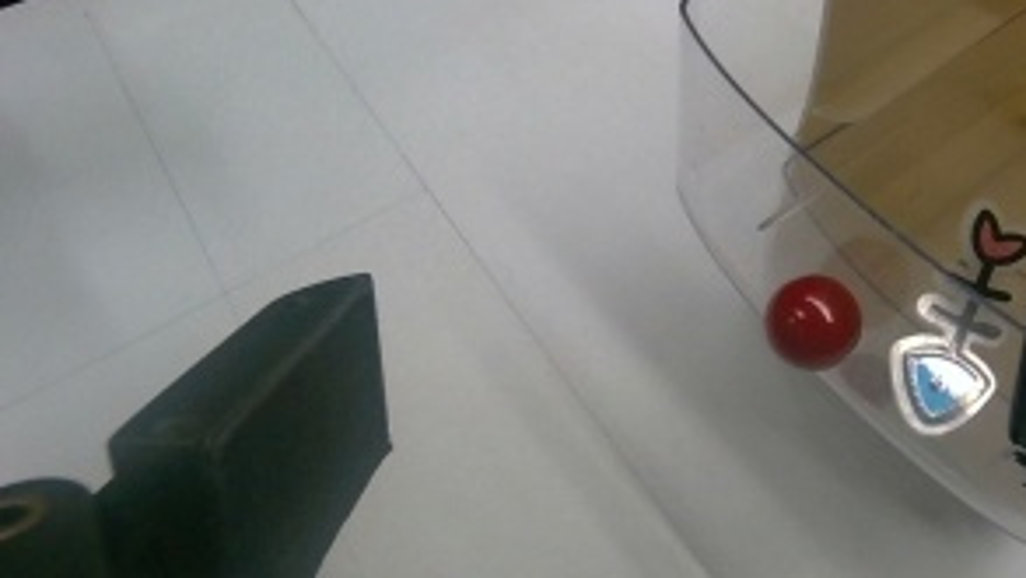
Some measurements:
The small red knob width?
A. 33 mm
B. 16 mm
B
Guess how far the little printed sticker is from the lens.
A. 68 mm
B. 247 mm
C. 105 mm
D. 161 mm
D
